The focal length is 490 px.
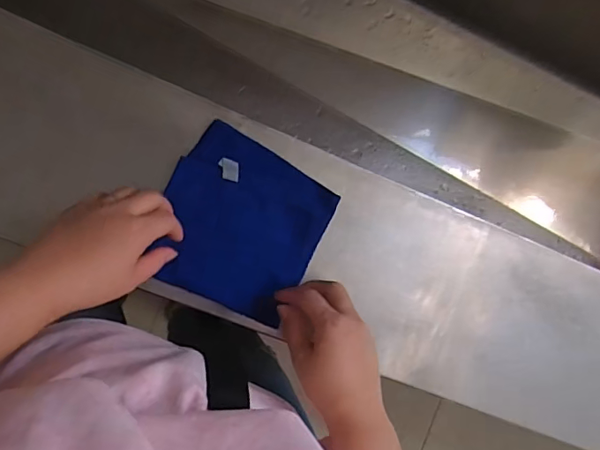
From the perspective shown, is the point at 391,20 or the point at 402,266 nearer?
the point at 402,266

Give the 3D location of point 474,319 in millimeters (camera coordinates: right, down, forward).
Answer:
(194, 106, 551)

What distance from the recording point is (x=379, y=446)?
1.291 ft

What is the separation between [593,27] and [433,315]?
1473mm

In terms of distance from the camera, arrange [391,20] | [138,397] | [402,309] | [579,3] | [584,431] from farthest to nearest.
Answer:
1. [579,3]
2. [391,20]
3. [584,431]
4. [402,309]
5. [138,397]

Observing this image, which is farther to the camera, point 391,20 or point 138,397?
point 391,20

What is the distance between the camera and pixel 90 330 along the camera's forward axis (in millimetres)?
411

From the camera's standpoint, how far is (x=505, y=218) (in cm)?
76.9

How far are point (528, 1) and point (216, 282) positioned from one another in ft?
5.918

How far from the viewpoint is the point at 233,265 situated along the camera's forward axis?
18.72 inches

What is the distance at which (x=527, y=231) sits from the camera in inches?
30.78

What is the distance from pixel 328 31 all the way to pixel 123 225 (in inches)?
18.84

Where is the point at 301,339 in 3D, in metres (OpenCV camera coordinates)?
(0.001, 0.102, 0.442)

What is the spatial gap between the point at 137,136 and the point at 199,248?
0.127 m

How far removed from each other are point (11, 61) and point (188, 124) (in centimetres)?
17.1

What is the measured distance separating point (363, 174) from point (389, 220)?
0.056 m

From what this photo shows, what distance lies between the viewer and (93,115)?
0.478 m

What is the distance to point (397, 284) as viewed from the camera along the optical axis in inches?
20.55

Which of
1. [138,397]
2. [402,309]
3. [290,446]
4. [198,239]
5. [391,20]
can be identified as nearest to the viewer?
[290,446]

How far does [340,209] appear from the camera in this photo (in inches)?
20.34

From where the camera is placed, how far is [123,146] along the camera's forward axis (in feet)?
1.585

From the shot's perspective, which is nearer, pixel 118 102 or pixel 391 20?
pixel 118 102

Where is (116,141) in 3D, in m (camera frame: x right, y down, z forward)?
(-0.179, -0.082, 0.483)
